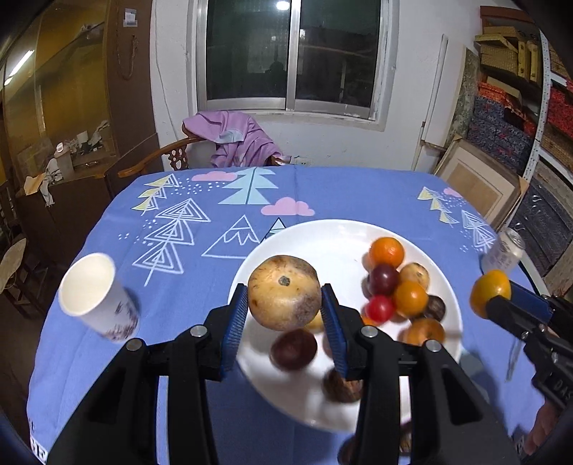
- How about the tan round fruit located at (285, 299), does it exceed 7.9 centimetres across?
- no
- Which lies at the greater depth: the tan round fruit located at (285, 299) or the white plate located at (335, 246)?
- the white plate
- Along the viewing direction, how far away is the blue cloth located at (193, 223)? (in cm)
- 33.1 centimetres
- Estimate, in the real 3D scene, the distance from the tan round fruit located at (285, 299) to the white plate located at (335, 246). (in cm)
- 19.4 centimetres
